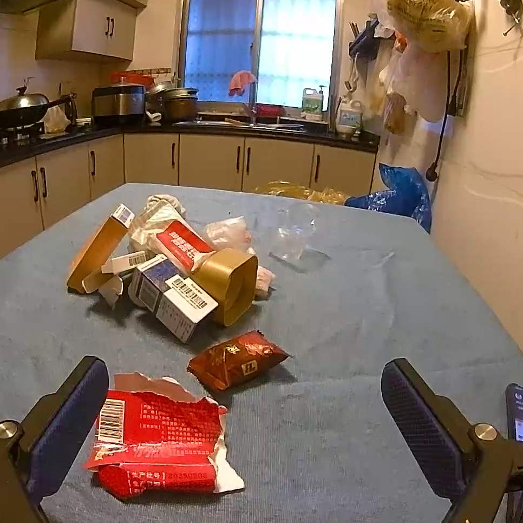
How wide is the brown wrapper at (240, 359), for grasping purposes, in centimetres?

3.4cm

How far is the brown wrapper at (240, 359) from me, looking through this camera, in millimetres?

241mm

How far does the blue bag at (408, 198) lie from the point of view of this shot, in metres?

0.909m

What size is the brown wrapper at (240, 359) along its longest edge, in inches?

2.7in

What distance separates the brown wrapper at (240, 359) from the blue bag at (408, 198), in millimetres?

877mm

